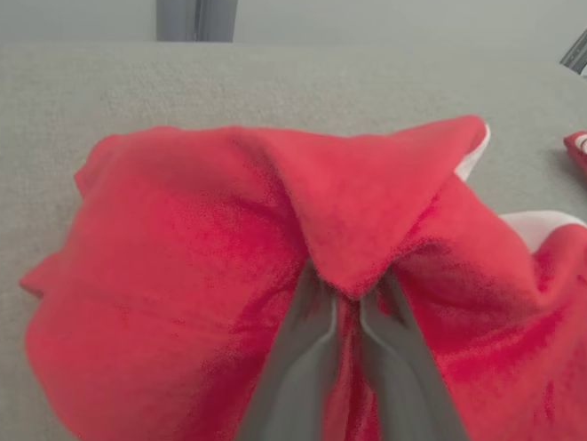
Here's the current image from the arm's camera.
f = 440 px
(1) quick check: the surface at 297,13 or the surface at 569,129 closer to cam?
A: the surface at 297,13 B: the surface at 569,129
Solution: B
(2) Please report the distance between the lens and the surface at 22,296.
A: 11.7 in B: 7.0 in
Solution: B
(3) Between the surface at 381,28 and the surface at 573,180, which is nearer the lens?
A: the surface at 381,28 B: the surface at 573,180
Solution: B
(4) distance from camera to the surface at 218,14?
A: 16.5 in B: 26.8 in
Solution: B
